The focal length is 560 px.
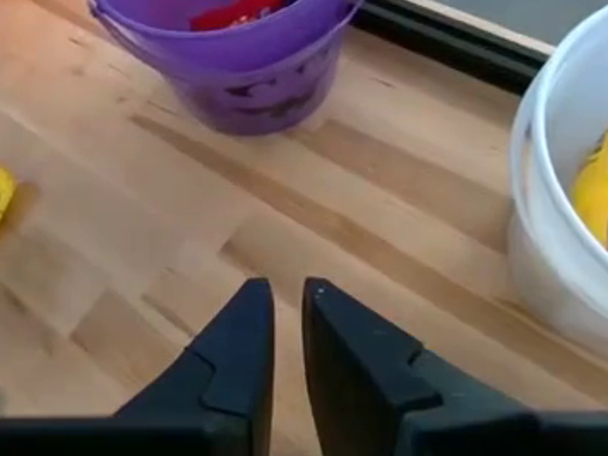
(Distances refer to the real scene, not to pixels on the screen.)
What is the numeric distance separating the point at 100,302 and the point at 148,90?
153 mm

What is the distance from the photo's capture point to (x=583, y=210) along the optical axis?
262 mm

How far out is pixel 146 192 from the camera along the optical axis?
0.348 metres

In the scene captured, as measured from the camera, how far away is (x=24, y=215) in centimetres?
34.9

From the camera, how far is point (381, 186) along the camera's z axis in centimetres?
33.8

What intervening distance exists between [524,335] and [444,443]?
27.0cm

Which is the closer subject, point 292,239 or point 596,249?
point 596,249

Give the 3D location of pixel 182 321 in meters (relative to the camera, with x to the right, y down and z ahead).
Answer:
(-0.070, 0.053, 0.316)

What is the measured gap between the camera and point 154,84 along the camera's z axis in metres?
0.380

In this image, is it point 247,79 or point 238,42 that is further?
point 247,79

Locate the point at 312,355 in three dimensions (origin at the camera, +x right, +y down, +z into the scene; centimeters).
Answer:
(0.1, 2.2, 9.6)

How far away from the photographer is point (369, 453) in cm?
7.1

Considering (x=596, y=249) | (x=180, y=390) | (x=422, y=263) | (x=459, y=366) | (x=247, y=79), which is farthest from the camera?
(x=422, y=263)

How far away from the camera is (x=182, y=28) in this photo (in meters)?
0.366

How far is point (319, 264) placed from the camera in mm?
323

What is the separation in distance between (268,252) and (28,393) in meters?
0.160

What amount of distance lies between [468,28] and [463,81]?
0.032m

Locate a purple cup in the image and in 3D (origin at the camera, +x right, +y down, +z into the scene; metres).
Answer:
(230, 0), at (-0.051, -0.157, 0.375)
